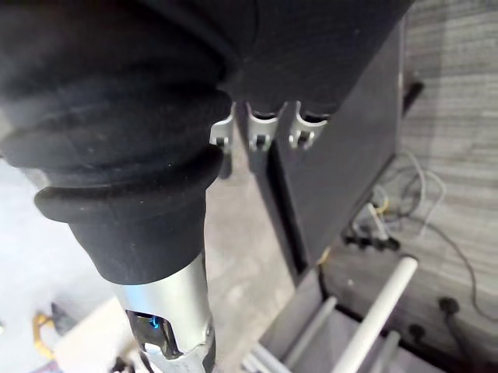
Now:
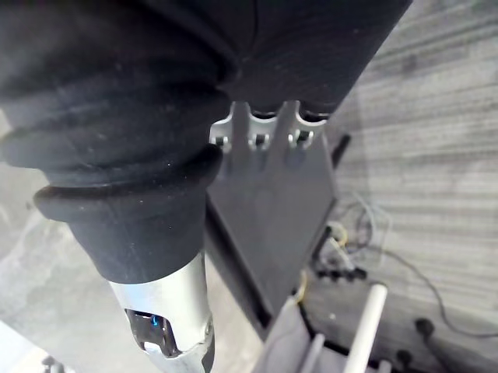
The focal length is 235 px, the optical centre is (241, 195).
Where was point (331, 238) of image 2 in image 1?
[370, 204]
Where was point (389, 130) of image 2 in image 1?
[474, 81]
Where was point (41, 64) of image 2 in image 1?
on the gripper
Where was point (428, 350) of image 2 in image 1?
[446, 328]
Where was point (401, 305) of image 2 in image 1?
[429, 281]
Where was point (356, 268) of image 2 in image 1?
[390, 238]
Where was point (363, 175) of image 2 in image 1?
[428, 134]
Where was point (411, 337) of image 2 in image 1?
[430, 314]
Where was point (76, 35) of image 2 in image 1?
on the gripper
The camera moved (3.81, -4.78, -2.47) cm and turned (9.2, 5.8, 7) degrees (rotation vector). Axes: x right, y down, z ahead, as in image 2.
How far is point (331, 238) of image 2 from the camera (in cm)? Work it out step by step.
Match in image 1: (370, 204)
Lens distortion: small
Without the rotation = (370, 204) rotated by (-9.2, -5.8, -7) degrees = (344, 227)
Parallax in x = 344 − 331 = 13 px
Pixels from centre = 344 − 241 = 103 px
Depth = (focal length × move right − pixels from centre × move ahead) / parallax = (235 × 3.81 − 103 × (-2.47)) / 13 = (895.35 − (-254.41)) / 13 = 1149.76 / 13 = 88.4 cm
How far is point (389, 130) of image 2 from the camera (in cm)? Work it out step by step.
Match in image 1: (474, 81)
Lens distortion: too large to triangulate
Estimated depth ≈ 59.7 cm
